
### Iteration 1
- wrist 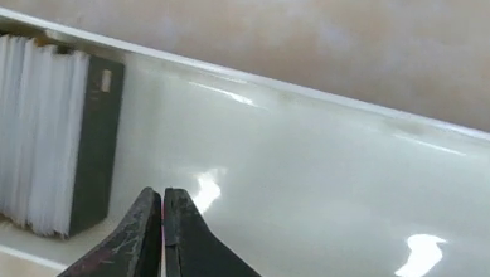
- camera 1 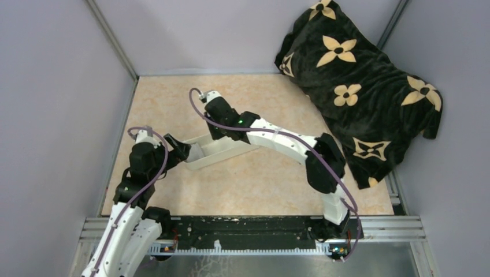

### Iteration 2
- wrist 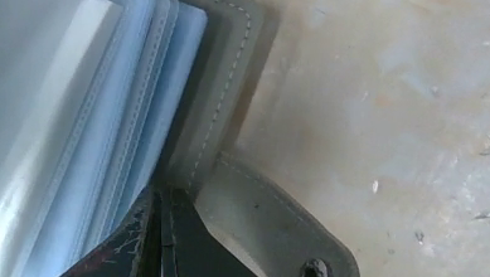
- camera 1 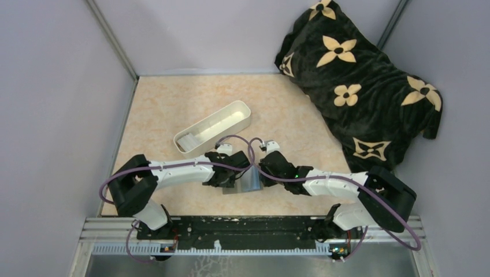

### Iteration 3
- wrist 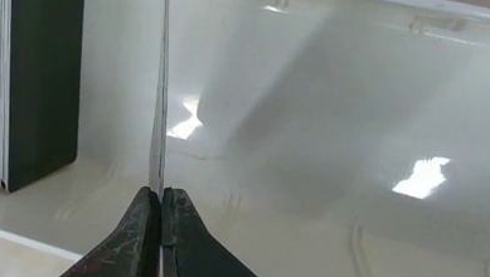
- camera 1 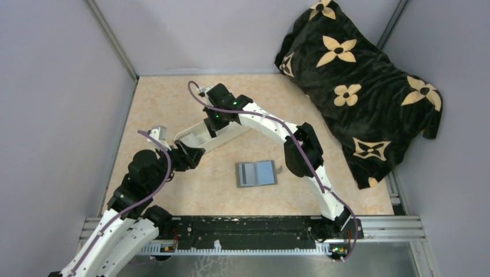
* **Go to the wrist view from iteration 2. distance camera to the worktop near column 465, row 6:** 149 mm
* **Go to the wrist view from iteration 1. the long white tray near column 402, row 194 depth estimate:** 293 mm
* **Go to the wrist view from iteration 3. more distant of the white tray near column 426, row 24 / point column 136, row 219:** the white tray near column 426, row 24
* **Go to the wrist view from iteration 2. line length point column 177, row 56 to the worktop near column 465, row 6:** 77 mm
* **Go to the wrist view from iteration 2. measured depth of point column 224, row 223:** 162 mm
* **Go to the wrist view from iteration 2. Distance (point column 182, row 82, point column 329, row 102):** 42 mm
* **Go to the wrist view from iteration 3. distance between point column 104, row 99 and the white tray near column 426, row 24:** 138 mm
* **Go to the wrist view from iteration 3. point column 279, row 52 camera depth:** 230 mm
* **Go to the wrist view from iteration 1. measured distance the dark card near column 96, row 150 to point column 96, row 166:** 9 mm
